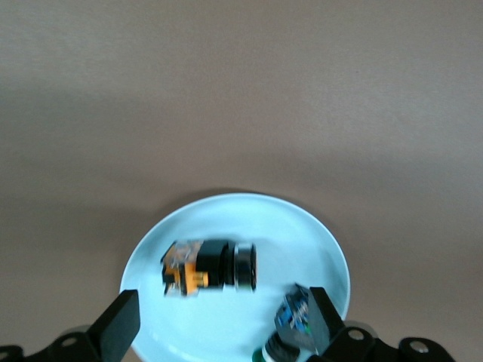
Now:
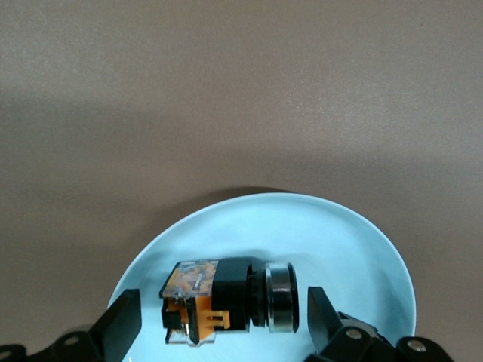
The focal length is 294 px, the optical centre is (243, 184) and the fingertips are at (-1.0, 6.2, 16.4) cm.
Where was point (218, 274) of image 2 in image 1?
[202, 249]
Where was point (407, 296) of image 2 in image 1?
[344, 273]
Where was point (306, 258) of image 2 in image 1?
[269, 241]
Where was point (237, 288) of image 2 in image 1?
[213, 260]
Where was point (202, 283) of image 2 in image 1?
[190, 255]
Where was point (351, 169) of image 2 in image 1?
[305, 171]
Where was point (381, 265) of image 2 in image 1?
[326, 249]
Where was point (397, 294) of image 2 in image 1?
[338, 272]
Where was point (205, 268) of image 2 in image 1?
[193, 246]
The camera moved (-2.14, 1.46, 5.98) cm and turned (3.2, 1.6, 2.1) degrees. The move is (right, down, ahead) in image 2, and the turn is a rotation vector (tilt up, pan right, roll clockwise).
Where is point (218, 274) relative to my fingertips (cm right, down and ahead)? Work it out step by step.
Same point in image 1: (202, 249)
Lens distortion: small
With the camera's turn undone = (202, 249) rotated by (-3.2, -1.6, -2.1) degrees = (196, 268)
Parallax in x = 196 - 218 = -22 px
Pixels from centre = 196 - 243 = -47 px
Depth = (focal length × move right - pixels from centre × move ahead) / parallax = (294 × (-2.14) - (-47) × 5.98) / (-22) = (-629.16 - (-281.06)) / (-22) = -348.1 / (-22) = 15.8 cm
Right of the camera = (x - centre x) × depth / focal length = (218 - 243) × 15.8 / 294 = -1.3 cm
Down from the camera = (y - centre y) × depth / focal length = (274 - 184) × 15.8 / 294 = 4.8 cm
From the fingertips = (right, down, depth) - fingertips = (-1.3, 4.8, 15.8) - (-1.0, 6.2, 16.4) = (-0.3, -1.4, -0.6) cm
Between the fingers? maybe
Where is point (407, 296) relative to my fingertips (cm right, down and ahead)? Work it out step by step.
Same point in image 1: (344, 273)
Lens distortion: small
With the camera's turn undone = (344, 273) rotated by (-3.2, -1.6, -2.1) degrees = (340, 287)
Parallax in x = 340 - 407 = -67 px
Pixels from centre = 340 - 243 = 97 px
Depth = (focal length × move right - pixels from centre × move ahead) / parallax = (294 × (-2.14) - 97 × 5.98) / (-67) = (-629.16 - 580.06) / (-67) = -1209.22 / (-67) = 18.0 cm
Right of the camera = (x - centre x) × depth / focal length = (407 - 243) × 18.0 / 294 = 10.0 cm
Down from the camera = (y - centre y) × depth / focal length = (296 - 184) × 18.0 / 294 = 6.9 cm
From the fingertips = (right, down, depth) - fingertips = (10.0, 6.9, 18.0) - (-1.0, 6.2, 16.4) = (11.0, 0.7, 1.6) cm
Between the fingers? no
